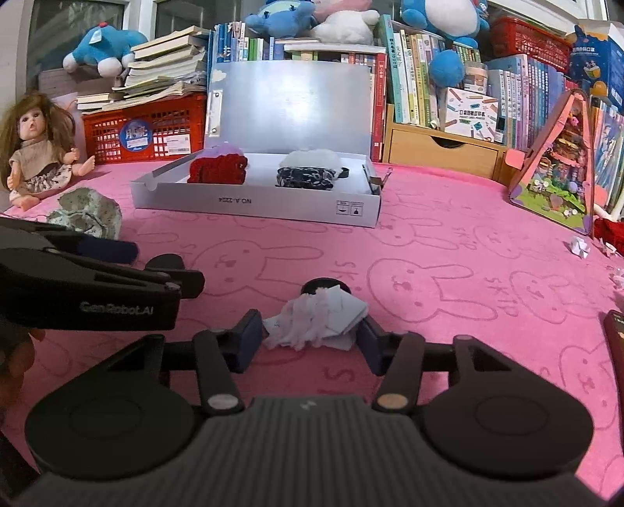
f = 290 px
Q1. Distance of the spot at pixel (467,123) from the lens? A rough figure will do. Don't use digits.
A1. Nineteen inches.

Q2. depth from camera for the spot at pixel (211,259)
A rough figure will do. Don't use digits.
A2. Nine inches.

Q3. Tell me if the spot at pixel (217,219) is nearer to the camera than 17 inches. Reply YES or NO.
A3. YES.

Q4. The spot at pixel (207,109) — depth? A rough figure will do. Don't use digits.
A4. Twenty inches.

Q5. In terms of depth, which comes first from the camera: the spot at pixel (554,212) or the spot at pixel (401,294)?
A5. The spot at pixel (401,294).

